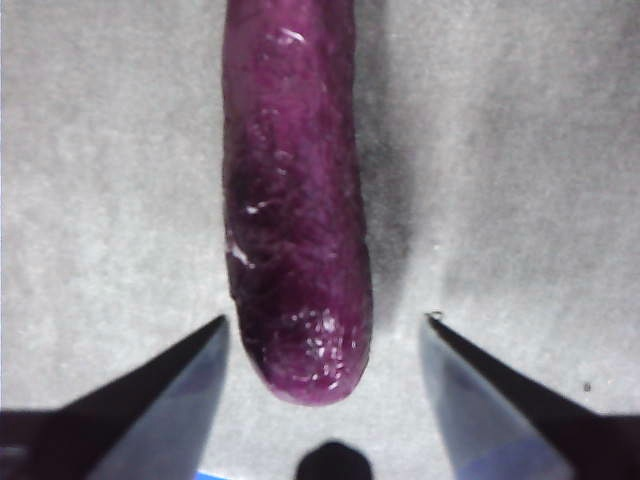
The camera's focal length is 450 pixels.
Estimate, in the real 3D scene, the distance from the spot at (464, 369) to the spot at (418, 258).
2.3 inches
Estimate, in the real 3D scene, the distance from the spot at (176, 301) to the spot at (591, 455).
5.9 inches
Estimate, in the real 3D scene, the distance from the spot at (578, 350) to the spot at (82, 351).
7.6 inches
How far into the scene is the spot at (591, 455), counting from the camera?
2.5 inches
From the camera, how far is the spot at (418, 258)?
6.1 inches
